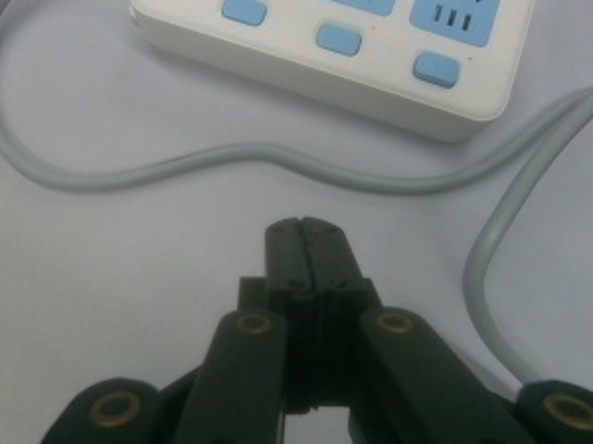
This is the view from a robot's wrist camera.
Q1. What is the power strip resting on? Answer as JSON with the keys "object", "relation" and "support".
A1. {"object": "power strip", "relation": "on", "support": "plain pale surface"}

Q2. Pixel [315, 131] to the strip at pixel [358, 48], how far? I need it in inches.
A2. 1.6 inches

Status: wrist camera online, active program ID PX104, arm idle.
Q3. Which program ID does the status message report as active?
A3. The active program ID is PX104.

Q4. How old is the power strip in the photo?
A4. I can't tell the power strip's age from a photo.

Q5. Estimate the distance between the camera and the strip at pixel [358, 48]. I need it in inches.
A5. 7.1 inches

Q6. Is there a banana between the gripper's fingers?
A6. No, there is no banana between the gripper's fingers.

